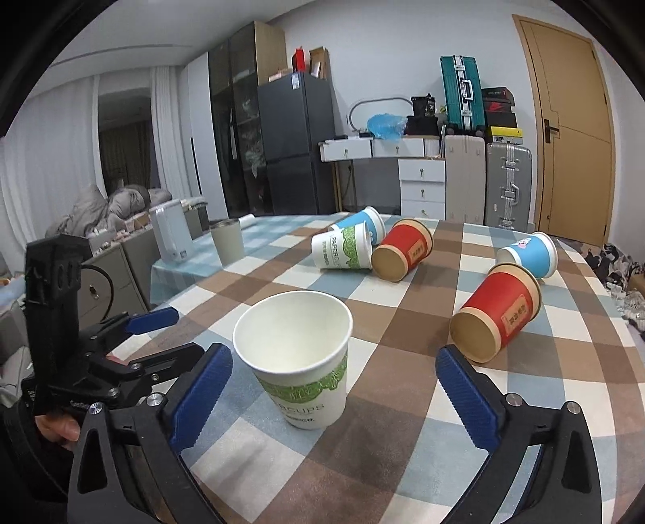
<question>Give the pixel coordinates of a white appliance.</question>
<answer>(x=169, y=238)</answer>
<question>If I'm looking through this camera, how far away is point (x=215, y=202), in cm?</question>
<answer>358.7</answer>
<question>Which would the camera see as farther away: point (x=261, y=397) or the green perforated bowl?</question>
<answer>not found</answer>
